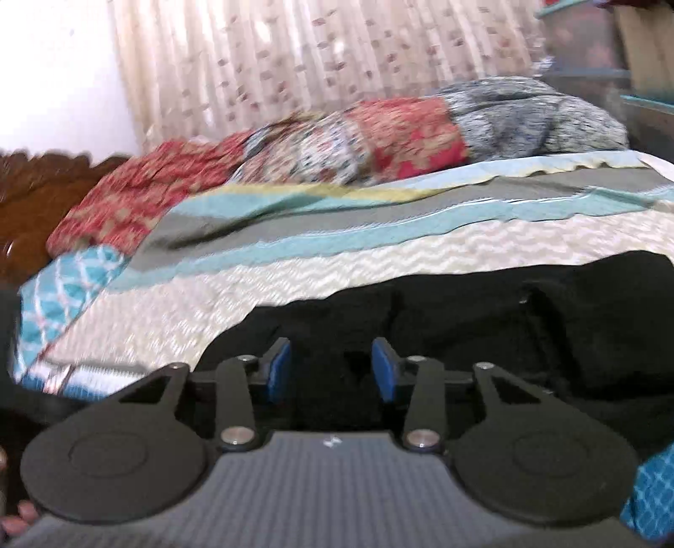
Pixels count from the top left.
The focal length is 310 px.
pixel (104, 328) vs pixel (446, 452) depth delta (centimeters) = 44.5
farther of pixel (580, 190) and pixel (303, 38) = pixel (303, 38)
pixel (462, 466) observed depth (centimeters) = 4.6
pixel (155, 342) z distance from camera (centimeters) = 38.4
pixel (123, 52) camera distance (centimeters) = 106.5
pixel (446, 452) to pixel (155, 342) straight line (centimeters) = 43.4
